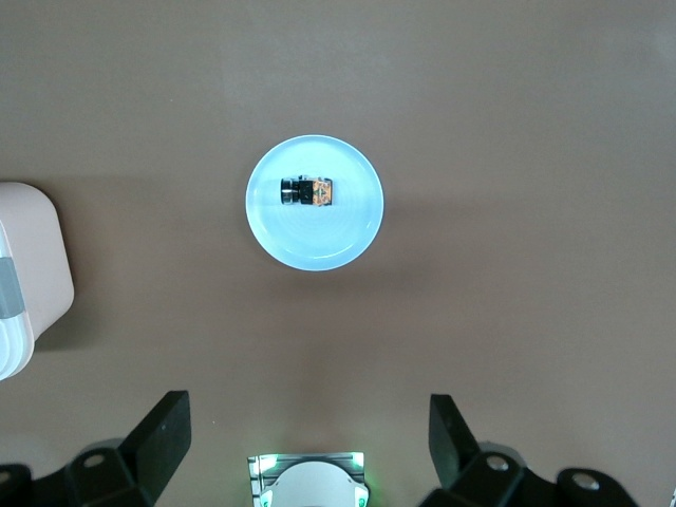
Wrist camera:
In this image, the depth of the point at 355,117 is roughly twenty-one inches.
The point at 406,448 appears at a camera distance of twenty-seven inches.
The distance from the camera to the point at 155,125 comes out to twenty-one inches.
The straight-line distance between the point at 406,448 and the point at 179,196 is twenty-two inches.
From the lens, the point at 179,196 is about twenty-two inches away.
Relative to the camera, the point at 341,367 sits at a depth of twenty-five inches.
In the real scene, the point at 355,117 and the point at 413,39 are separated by five inches, point to point.
